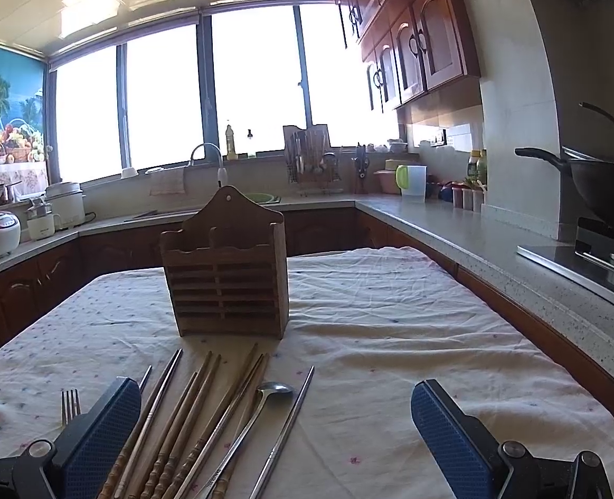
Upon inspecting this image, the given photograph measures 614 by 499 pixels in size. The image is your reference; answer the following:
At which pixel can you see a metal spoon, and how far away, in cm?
[236,446], 20.8 cm

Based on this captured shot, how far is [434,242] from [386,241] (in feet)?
1.259

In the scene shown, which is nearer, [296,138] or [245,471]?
[245,471]

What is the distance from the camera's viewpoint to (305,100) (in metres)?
2.047

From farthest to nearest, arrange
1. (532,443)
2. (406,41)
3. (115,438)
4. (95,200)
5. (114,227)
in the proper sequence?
(95,200) → (114,227) → (406,41) → (532,443) → (115,438)

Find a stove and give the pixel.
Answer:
[608,260]

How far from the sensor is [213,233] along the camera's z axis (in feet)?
1.194

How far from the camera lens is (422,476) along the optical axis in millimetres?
172

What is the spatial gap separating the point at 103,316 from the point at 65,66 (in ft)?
8.635

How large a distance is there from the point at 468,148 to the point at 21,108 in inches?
110.62

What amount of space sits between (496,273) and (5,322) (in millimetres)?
1493

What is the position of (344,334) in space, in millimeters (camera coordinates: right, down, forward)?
(46, 102, 382)

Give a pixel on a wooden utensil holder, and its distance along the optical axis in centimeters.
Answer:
(228,278), 37.2 centimeters

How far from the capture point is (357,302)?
1.559 ft

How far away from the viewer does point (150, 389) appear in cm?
27.8

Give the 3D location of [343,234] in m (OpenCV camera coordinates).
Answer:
(0.168, -0.072, 1.500)

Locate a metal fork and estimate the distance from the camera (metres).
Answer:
[71,404], 0.236 metres

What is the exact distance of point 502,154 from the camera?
0.809m

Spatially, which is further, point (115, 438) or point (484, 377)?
point (484, 377)

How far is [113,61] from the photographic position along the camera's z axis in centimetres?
184.1

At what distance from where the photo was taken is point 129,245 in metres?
1.437
